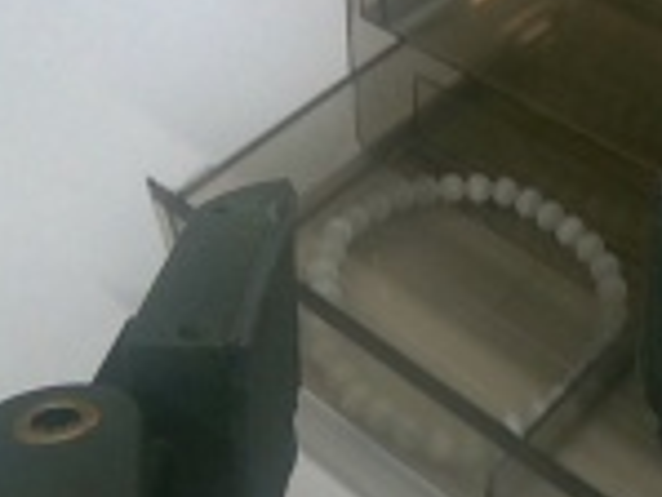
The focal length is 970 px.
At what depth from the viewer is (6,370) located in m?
0.191

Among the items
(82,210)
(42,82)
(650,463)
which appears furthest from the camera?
(42,82)

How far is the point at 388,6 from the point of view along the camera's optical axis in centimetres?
18.8

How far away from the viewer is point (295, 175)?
0.199 metres

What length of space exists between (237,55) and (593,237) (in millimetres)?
109

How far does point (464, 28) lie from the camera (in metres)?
0.178

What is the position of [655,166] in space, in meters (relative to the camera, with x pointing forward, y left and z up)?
(0.162, -0.056, 0.014)

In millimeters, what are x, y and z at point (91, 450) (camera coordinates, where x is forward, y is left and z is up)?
(69, 17, -14)

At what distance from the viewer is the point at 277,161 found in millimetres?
191

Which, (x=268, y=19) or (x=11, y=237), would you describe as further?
(x=268, y=19)

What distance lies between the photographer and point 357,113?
0.203 meters

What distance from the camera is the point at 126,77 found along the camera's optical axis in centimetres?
25.2

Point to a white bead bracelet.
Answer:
(566, 237)

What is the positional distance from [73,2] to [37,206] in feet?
0.270

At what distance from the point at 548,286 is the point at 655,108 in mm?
51

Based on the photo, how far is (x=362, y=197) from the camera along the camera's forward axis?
0.698ft

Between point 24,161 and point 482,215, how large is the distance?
10.8cm

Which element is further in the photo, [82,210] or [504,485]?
[82,210]
